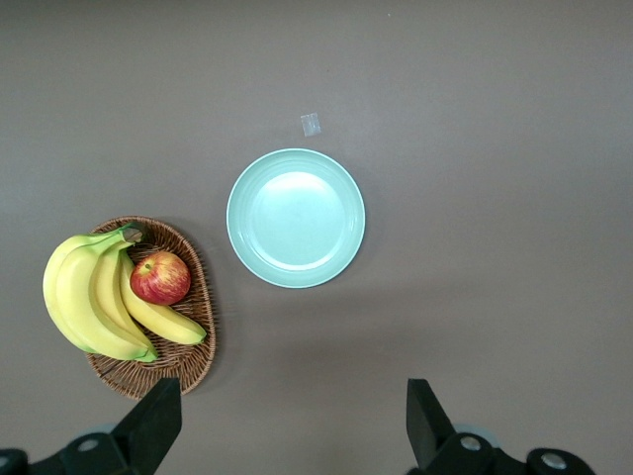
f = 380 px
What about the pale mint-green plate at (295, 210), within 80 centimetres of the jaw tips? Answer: Yes.
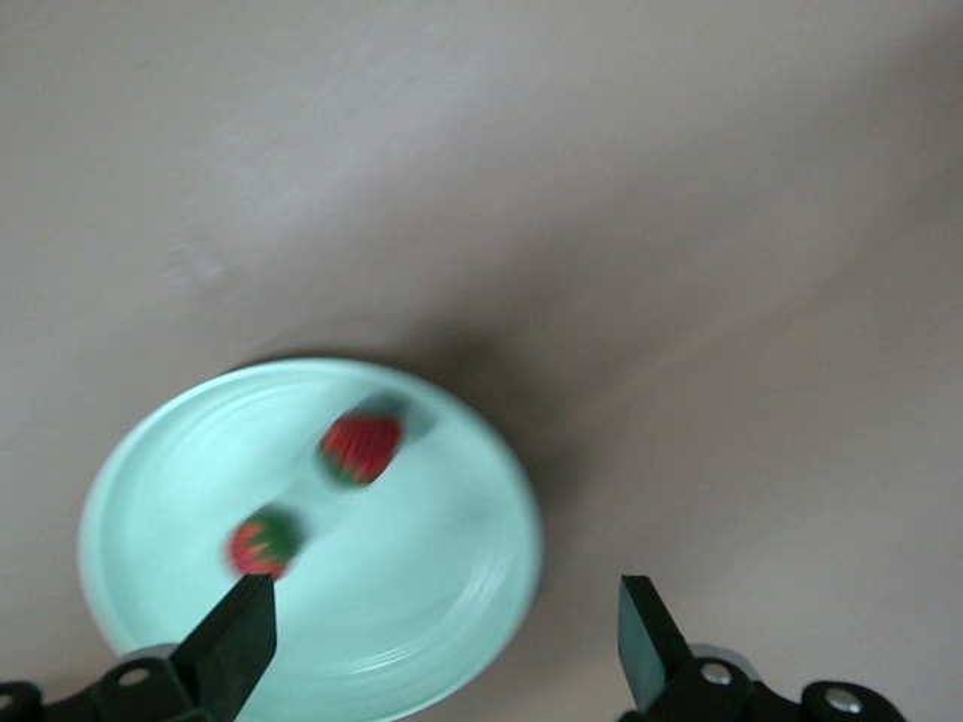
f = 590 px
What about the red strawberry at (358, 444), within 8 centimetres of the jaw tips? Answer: No.
